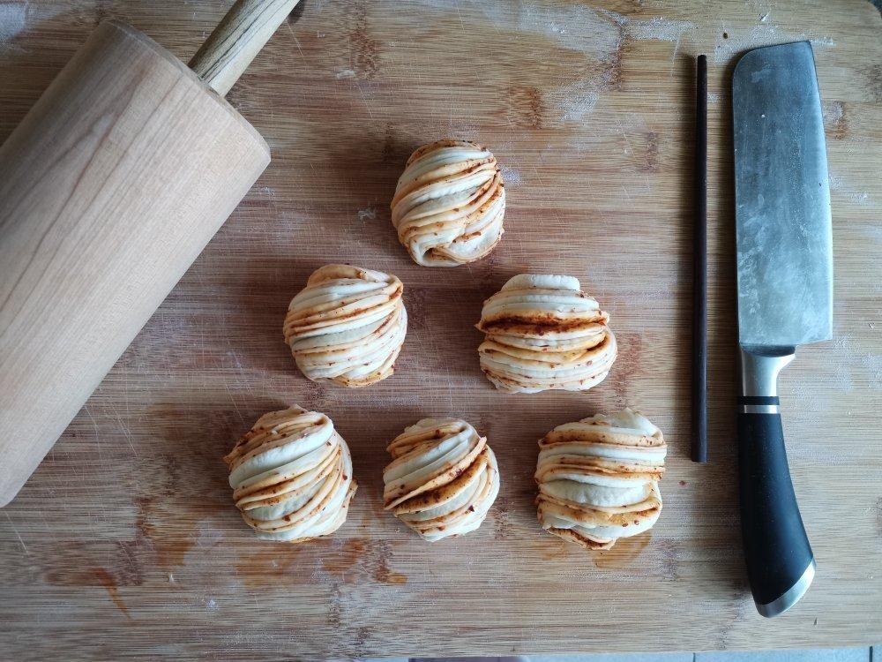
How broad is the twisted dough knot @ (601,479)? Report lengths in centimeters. 7.7 centimeters
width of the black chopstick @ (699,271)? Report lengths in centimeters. 0.6 centimeters
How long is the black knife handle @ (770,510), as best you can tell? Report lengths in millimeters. 123 millimeters
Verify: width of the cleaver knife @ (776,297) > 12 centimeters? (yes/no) no
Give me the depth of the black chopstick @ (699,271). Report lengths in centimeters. 51.7 centimeters
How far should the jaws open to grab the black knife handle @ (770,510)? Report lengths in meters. 0.032 meters
